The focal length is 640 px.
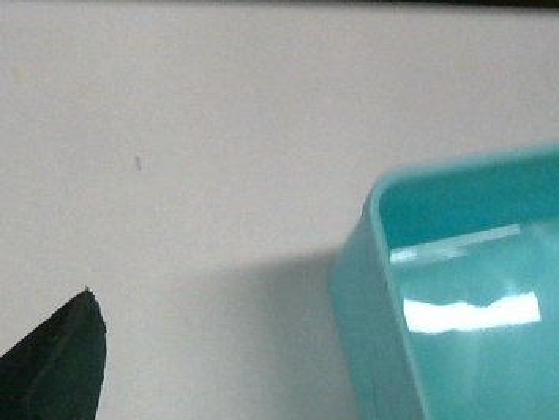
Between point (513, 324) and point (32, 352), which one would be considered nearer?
point (32, 352)

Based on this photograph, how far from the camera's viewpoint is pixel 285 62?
13.21 inches

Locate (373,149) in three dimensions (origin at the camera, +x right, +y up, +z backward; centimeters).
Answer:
(4.8, 3.1, -32.1)

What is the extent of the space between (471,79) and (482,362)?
0.16 m

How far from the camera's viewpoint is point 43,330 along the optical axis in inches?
3.54

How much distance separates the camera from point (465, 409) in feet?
0.94

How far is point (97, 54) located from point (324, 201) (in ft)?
0.43

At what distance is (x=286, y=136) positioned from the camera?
1.037ft

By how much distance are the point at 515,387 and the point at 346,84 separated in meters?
0.17

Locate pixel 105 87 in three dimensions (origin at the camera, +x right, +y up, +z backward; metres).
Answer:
(-0.083, 0.059, -0.307)

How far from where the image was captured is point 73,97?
11.90 inches

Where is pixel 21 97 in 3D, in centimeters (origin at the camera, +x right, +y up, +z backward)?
(-11.8, 5.2, -29.8)

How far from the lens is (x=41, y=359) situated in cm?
8.3

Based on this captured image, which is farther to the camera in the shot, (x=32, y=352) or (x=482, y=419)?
(x=482, y=419)

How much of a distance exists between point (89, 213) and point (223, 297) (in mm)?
70

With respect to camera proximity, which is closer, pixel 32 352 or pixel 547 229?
pixel 32 352

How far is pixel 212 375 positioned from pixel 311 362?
43 millimetres

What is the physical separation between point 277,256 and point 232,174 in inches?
1.75

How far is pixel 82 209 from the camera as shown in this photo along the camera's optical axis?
0.29m

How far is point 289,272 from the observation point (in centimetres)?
29.5

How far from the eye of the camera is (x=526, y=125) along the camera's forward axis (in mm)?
344
